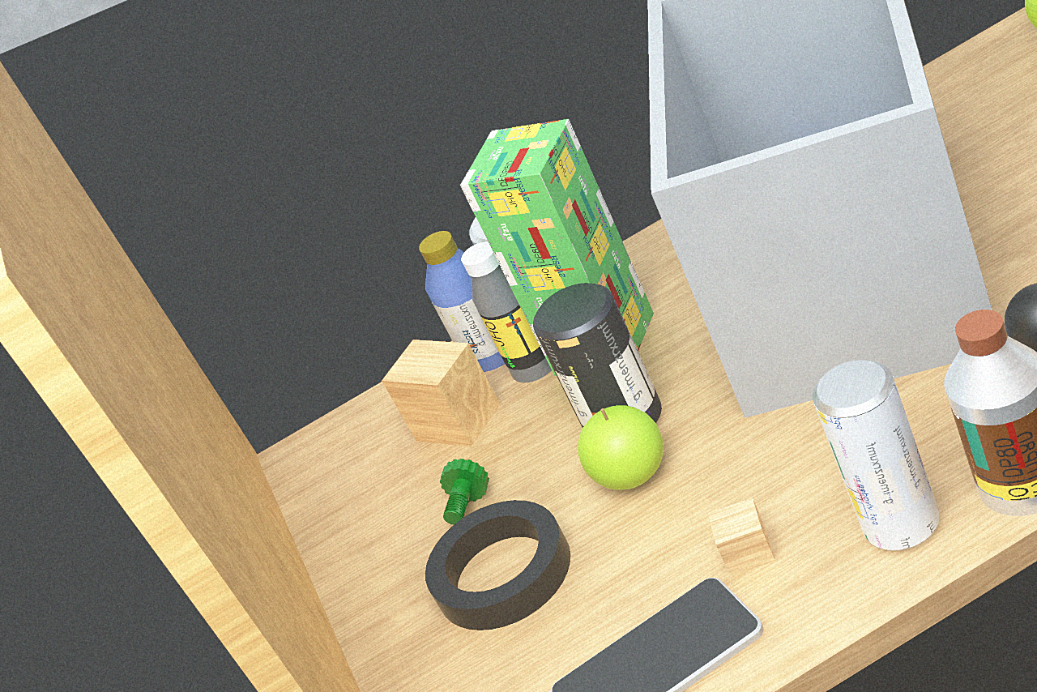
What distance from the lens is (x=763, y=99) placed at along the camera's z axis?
1.45 metres

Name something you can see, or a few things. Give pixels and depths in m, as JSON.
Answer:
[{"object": "block", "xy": [441, 392], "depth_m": 1.371}, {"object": "bottle", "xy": [996, 412], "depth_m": 1.060}]

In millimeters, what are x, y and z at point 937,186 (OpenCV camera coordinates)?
(291, -110, 1160)

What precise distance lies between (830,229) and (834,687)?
80.9 cm

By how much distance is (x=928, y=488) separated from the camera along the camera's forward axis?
1118mm

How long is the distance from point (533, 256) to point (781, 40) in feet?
0.95

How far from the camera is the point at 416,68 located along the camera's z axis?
348.6cm

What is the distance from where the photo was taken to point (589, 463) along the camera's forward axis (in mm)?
1262

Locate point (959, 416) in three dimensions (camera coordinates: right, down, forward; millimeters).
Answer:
(286, 46, 1085)

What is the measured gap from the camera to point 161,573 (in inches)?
97.74

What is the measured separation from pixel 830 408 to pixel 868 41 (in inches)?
18.35

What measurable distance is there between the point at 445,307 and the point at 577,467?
0.20m

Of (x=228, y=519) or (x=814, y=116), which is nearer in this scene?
(x=228, y=519)

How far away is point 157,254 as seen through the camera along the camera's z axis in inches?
129.53

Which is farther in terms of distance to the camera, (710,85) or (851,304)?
(710,85)

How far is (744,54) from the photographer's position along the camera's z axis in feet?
4.68

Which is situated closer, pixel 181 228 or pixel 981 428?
pixel 981 428

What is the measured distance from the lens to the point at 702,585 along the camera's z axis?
3.832 ft
